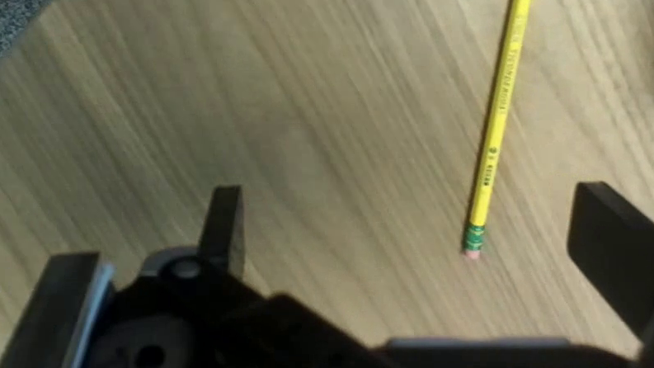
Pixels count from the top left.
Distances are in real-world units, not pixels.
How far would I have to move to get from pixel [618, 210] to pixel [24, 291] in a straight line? 323 millimeters
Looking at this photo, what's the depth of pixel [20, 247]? 336 millimeters
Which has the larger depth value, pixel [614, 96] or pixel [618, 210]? Pixel [614, 96]
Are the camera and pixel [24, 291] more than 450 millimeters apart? No
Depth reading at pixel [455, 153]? 298 millimeters
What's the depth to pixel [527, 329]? 341 millimeters
